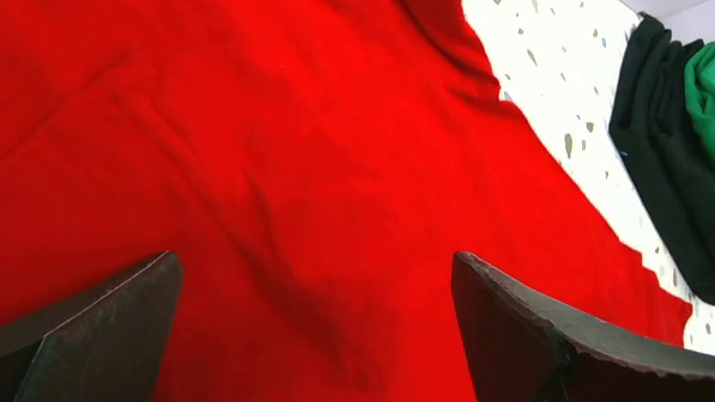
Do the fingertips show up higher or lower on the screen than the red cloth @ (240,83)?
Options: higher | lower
lower
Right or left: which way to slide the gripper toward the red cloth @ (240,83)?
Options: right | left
left
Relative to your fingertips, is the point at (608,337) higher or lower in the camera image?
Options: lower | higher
lower
